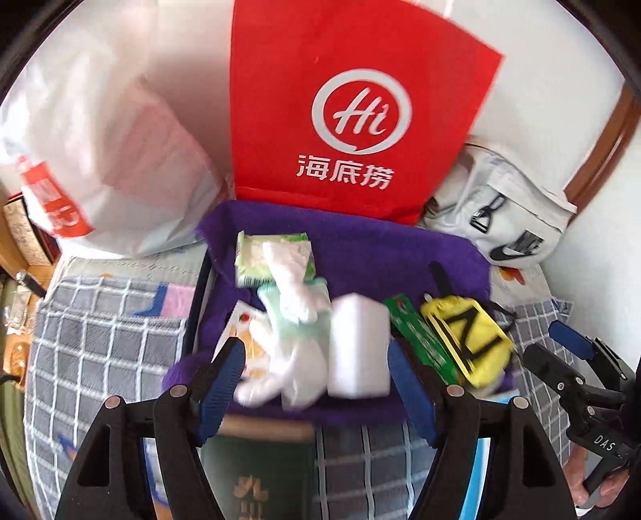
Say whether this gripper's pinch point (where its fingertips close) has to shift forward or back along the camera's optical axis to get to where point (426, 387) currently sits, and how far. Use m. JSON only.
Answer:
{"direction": "back", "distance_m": 0.057}

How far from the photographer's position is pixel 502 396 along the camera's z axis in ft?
0.55

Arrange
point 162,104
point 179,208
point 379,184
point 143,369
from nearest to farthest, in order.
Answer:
point 162,104, point 143,369, point 179,208, point 379,184

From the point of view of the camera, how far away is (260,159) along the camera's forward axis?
214mm

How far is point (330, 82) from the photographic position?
0.15m

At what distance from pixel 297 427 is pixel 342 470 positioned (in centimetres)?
8.9

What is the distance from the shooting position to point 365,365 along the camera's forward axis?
0.592 ft

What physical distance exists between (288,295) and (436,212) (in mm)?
256

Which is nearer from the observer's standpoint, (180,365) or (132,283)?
(180,365)

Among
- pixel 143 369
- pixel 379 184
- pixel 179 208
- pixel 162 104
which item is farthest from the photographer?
pixel 379 184

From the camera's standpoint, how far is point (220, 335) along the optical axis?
198mm

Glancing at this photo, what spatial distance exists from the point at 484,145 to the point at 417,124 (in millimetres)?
119

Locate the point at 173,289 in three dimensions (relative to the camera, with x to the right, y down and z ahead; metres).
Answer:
(-0.148, 0.012, 0.224)

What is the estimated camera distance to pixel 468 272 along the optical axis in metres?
0.28

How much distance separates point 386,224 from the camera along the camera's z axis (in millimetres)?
277

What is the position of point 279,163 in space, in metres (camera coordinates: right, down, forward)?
(-0.035, -0.111, 0.218)

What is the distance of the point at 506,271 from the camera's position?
34.5cm

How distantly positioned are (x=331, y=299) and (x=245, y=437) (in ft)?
0.52

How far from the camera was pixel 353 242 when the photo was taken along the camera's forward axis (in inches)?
11.09

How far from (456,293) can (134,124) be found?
38.4 centimetres

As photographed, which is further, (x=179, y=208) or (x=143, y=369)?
(x=179, y=208)

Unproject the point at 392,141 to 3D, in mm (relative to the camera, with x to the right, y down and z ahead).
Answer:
(70, -125, 193)

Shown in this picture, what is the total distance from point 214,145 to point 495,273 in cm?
45.1

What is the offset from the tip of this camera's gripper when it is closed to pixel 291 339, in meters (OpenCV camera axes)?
(-0.019, 0.011, 0.049)

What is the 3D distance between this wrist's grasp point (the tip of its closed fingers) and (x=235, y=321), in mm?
103

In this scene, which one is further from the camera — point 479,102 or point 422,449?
point 422,449

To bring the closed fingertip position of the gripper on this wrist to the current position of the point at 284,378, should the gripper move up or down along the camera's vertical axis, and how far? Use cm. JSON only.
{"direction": "down", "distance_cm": 3.6}
